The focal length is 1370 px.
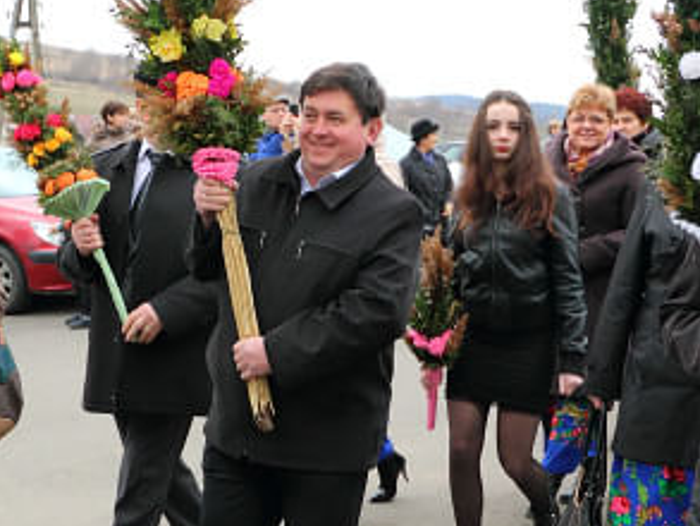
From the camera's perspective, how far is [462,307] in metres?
5.68

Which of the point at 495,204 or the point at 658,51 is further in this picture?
the point at 495,204

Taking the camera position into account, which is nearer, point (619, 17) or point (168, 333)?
point (168, 333)

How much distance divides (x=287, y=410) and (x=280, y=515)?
15.8 inches

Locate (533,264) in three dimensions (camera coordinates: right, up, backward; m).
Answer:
(0.74, -0.01, -5.59)

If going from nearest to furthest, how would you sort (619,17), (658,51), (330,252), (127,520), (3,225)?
(658,51)
(330,252)
(127,520)
(619,17)
(3,225)

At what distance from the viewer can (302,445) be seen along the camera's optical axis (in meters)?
4.19

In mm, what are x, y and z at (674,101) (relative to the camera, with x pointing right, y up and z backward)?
(814, 403, -3525)

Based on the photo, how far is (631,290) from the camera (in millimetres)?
4480

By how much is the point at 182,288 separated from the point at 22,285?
8.93 meters

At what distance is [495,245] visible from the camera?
5.59 meters

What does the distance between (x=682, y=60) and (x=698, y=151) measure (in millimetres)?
233

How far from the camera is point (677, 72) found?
11.5 ft

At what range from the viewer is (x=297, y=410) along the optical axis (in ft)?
13.8

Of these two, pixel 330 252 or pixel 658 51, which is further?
pixel 330 252

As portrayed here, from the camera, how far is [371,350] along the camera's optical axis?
13.6ft

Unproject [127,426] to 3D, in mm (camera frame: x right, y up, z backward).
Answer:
(-860, -633, -5223)

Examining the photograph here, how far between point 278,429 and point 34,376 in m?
6.67

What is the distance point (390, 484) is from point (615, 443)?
2773mm

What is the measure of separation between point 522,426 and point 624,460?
4.05 ft

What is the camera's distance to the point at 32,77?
18.7 ft

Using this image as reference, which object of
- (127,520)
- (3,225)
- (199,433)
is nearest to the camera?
(127,520)

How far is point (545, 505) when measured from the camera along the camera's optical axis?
5962 mm
